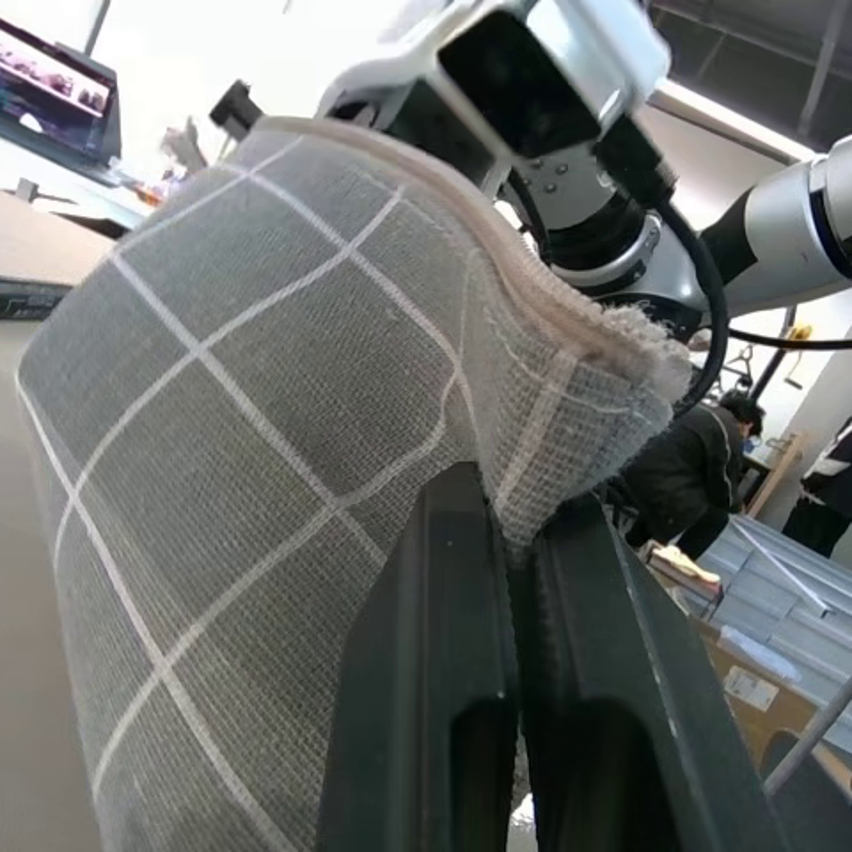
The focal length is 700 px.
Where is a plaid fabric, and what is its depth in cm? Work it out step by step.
Pixel: (325, 329)
Opposite edges: (77, 707), (491, 209)
Apparent size = sqrt((491 - 77)^2 + (707 - 209)^2) = 648 px
Actual size ≈ 10.8 cm
Depth = focal length * actual size / apparent size = 700 * 10.8 / 648 = 11.7 cm
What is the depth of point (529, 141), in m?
0.196
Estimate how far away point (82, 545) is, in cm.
12.8
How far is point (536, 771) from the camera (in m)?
0.065
